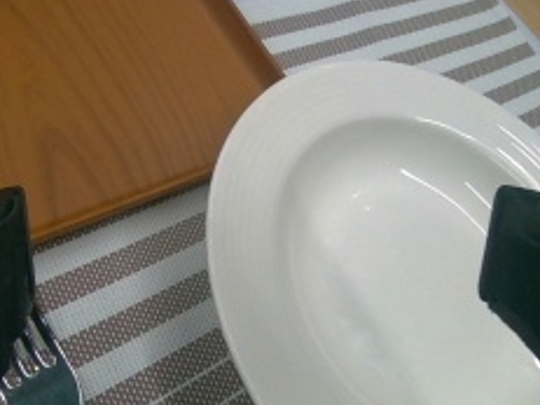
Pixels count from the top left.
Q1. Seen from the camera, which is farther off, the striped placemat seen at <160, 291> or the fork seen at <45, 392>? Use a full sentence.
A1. Looking at the striped placemat seen at <160, 291> and the fork seen at <45, 392>, the one further back is the striped placemat.

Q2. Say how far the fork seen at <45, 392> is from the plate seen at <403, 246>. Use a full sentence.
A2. The actual distance between the fork seen at <45, 392> and the plate seen at <403, 246> is close to 16.3 cm.

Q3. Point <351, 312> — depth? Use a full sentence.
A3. From the lens, point <351, 312> is about 22.1 cm away.

